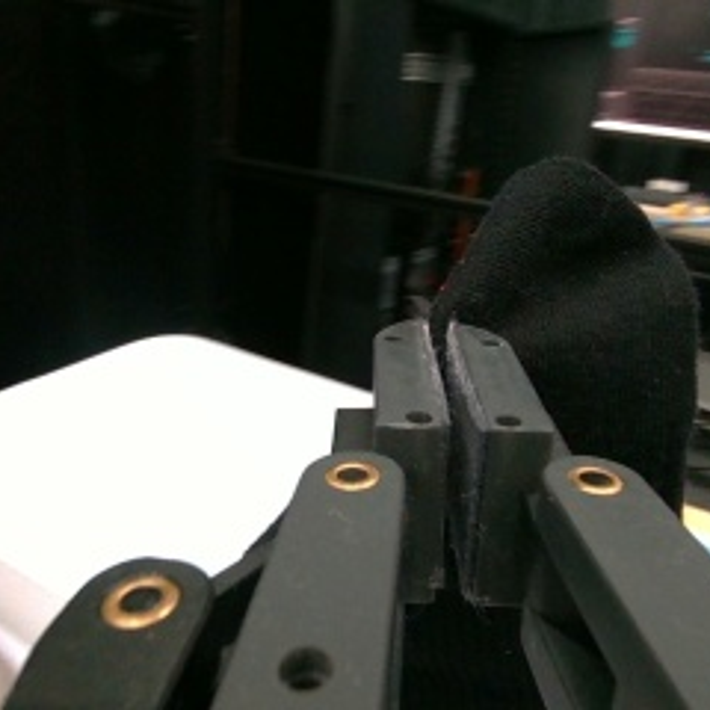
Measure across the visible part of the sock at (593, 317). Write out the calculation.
Real size ~ 5.9 cm
Edges: (478, 230), (693, 393)
Size in pixels = sqrt((693 - 478)**2 + (393 - 230)**2) = 270 px
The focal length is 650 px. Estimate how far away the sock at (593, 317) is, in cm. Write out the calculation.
Depth = focal length * real size / size in pixels = 650 * 5.9 / 270 = 14.2 cm
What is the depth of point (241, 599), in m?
0.07
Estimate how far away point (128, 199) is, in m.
1.47
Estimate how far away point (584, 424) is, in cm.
13.7
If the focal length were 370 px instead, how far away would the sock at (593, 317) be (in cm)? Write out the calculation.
Depth = focal length * real size / size in pixels = 370 * 5.9 / 270 = 8.1 cm
